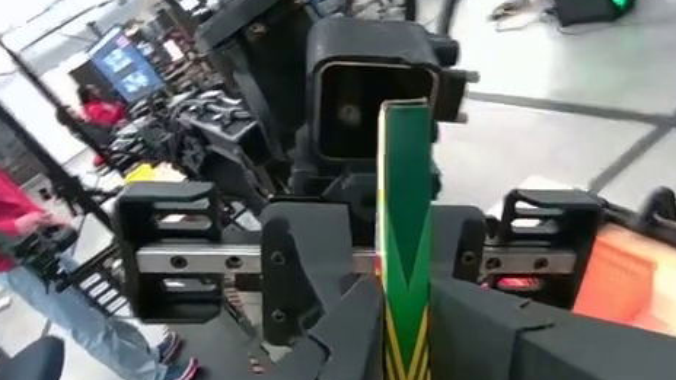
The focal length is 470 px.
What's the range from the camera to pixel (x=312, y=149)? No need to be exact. ~8 inches.
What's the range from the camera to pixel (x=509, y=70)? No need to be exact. ~132 inches.
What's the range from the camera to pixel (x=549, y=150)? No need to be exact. ~92 inches.
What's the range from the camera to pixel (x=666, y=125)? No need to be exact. ~80 inches.
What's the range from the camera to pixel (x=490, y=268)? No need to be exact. ~8 inches.
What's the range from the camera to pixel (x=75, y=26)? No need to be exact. ~160 inches.
